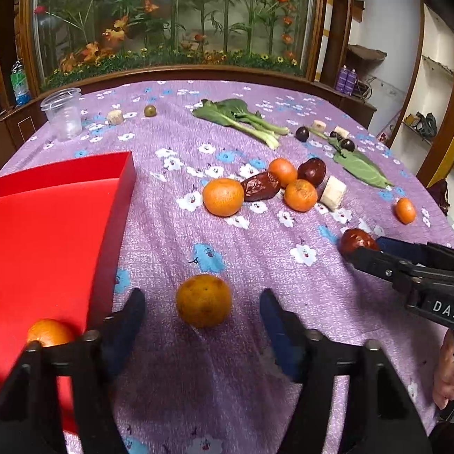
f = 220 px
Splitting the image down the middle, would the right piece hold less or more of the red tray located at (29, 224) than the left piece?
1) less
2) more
1) less
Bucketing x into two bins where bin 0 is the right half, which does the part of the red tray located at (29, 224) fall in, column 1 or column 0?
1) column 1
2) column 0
1) column 1
